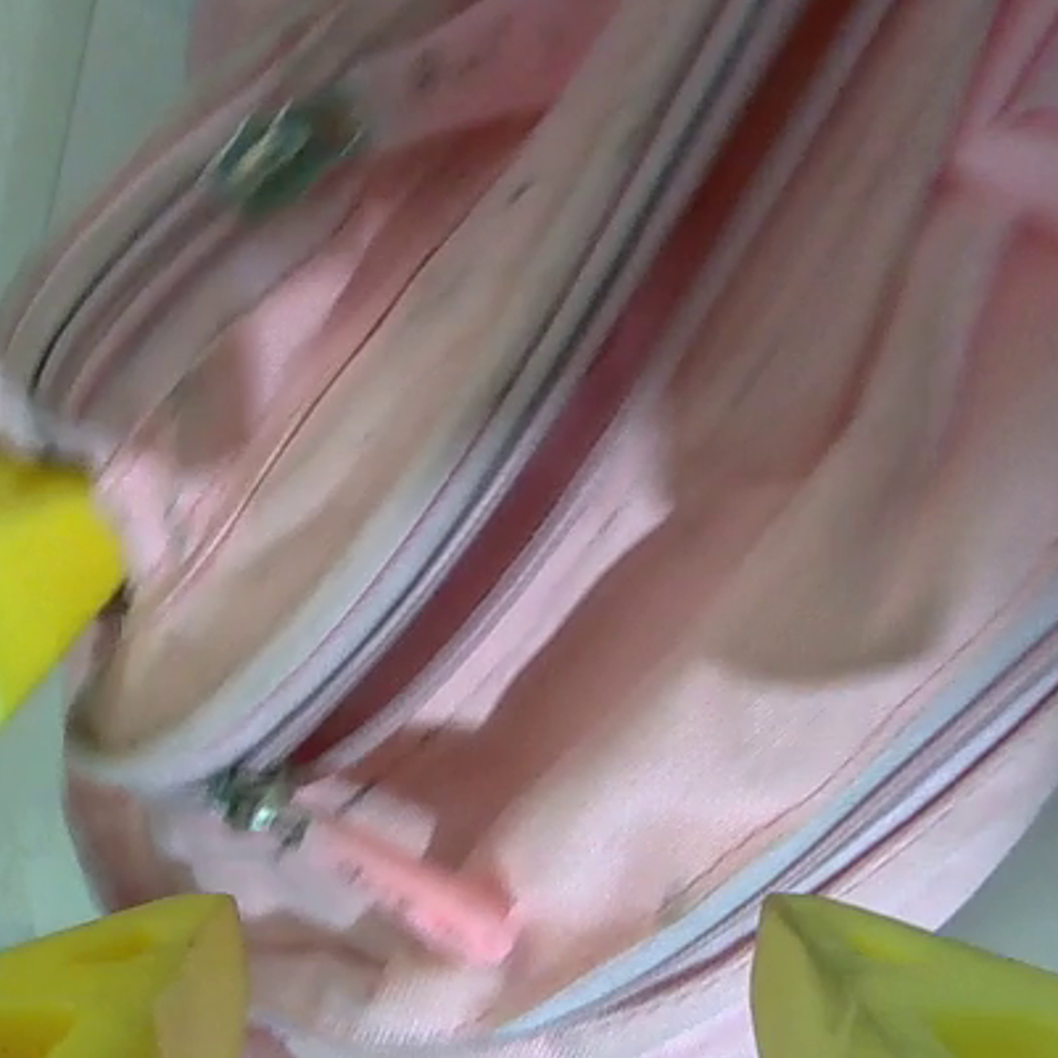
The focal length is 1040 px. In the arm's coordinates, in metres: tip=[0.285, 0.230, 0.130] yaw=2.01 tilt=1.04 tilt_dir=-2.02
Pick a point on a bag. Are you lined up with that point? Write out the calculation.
Bag: pixel (587, 486)
Where the gripper would land, going straight down: (1019, 913)
Error right in the image ≈ -0.006 m
Error up in the image ≈ 0.051 m
Image right, in the arm's axes = (cos(yaw), sin(yaw)) = (cos(2.01), sin(2.01)) = (-0.425, 0.905)
Image up, in the arm's axes = (-sin(yaw), cos(yaw)) = (-0.905, -0.425)
Move = error right * image right + error up * image up = -0.006 * (-0.425, 0.905) + 0.051 * (-0.905, -0.425) = (-0.044, -0.027) m
New position = tip + move = (0.285, 0.230) + (-0.044, -0.027) = (0.241, 0.203) m
Distance to move = sqrt((-0.044)^2 + (-0.027)^2) = 0.052 m
Lined up (within 0.02 m)? 0.052 >= 0.02, so no
